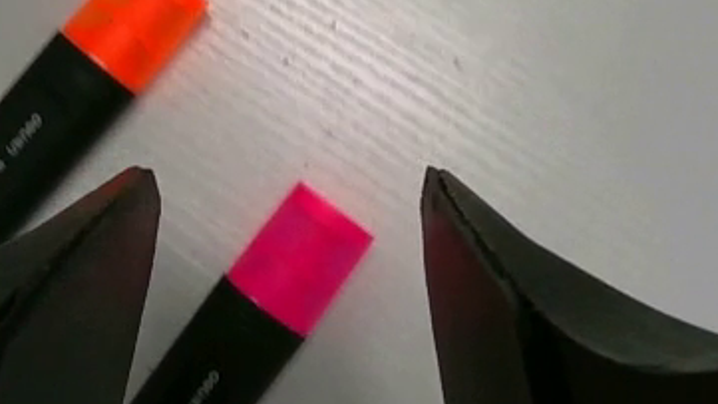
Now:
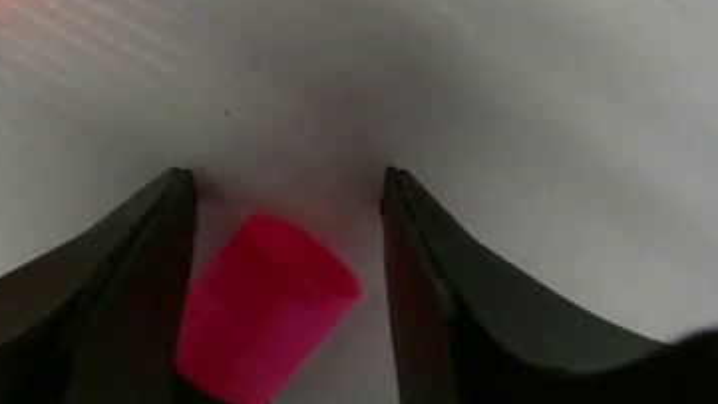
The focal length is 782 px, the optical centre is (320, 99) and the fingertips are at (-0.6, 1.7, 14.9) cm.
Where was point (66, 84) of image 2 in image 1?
[205, 135]
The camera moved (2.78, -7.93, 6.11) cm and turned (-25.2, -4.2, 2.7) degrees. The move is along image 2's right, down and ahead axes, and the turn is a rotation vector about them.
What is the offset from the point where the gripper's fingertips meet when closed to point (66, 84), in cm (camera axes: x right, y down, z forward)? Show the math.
Same point in image 1: (205, 135)
Lens distortion: small
Without the rotation = (205, 135) rotated by (25.2, 4.2, -2.7) degrees = (250, -220)
Disparity in y = -220 - 84 = -304 px
Pixels from centre = -220 - 99 = -319 px
Depth = (focal length * move down - pixels from centre * move ahead) / disparity = (782 * (-7.93) - (-319) * 6.11) / (-304) = (-6201.26 - (-1949.09)) / (-304) = -4252.17 / (-304) = 14.0 cm
Right of the camera = (x - centre x) * depth / focal length = (66 - 320) * 14.0 / 782 = -4.5 cm
Down from the camera = (y - centre y) * depth / focal length = (84 - 99) * 14.0 / 782 = -0.3 cm
Offset = (right, down, depth) - fingertips = (-4.5, -0.3, 14.0) - (-0.6, 1.7, 14.9) = (-3.9, -2.0, -0.9) cm
Between the fingers? no
